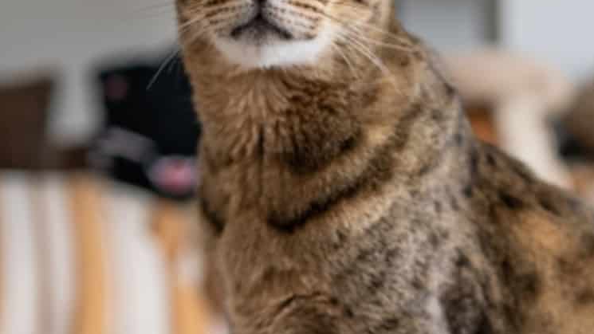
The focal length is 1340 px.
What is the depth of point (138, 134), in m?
2.924
